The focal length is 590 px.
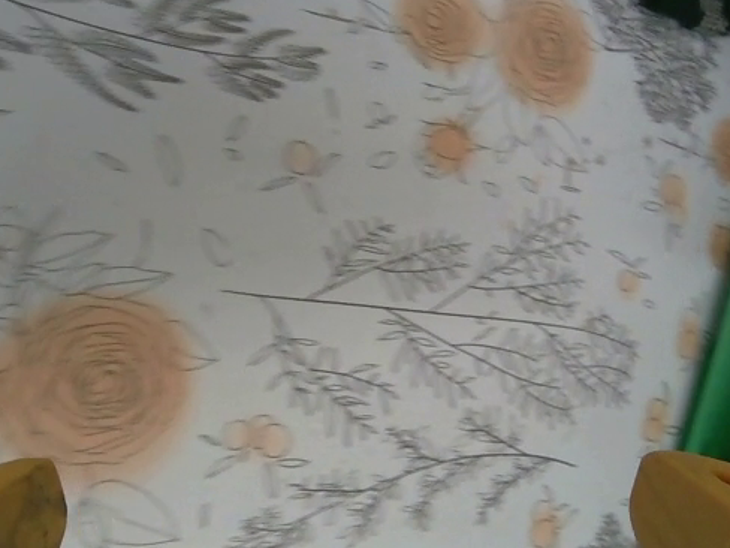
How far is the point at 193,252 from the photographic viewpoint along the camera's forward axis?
0.488ft

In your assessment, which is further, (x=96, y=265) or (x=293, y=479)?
(x=293, y=479)

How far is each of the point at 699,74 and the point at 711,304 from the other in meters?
0.092

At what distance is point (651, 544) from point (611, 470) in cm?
13.9

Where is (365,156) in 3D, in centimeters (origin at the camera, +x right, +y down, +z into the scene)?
(0.0, -3.4, 17.1)

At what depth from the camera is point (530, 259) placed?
0.654ft

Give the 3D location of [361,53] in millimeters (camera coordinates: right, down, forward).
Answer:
(-1, -64, 169)

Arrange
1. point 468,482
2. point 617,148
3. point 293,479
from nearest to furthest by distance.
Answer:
point 293,479, point 468,482, point 617,148

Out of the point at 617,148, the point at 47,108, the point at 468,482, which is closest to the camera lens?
the point at 47,108

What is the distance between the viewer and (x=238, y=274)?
15.4cm

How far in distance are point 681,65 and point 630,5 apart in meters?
0.034

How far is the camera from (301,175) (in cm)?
16.2

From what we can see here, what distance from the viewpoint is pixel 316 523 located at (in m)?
0.166

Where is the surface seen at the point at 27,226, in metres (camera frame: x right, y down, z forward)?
(-0.078, -0.011, 0.131)

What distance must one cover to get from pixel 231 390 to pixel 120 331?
32mm

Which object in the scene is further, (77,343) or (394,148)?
(394,148)

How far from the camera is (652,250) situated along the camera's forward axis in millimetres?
227

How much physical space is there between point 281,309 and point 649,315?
0.146m

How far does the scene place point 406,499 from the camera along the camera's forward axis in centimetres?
17.9

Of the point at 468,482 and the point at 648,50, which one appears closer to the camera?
the point at 468,482

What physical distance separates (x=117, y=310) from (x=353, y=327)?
0.065 meters

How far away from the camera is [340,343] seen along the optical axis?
0.168 meters

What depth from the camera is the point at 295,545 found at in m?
0.163
